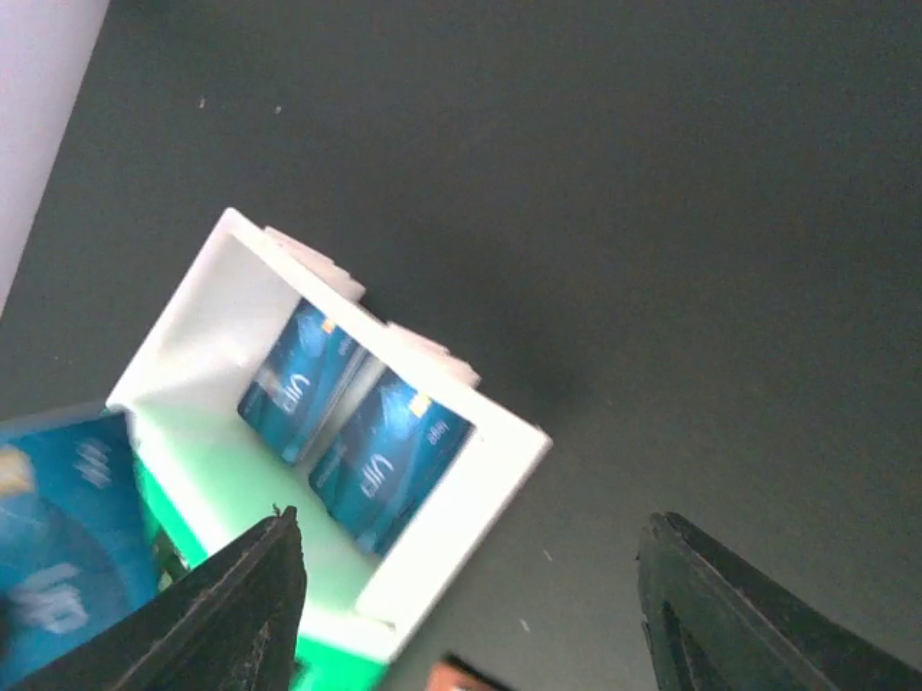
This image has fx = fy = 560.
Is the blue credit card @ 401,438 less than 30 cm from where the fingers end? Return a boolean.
true
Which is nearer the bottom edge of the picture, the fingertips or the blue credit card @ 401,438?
the fingertips
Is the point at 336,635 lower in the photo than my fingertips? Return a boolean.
true
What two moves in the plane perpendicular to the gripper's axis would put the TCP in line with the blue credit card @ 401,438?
left by 2.9 cm and down by 8.8 cm
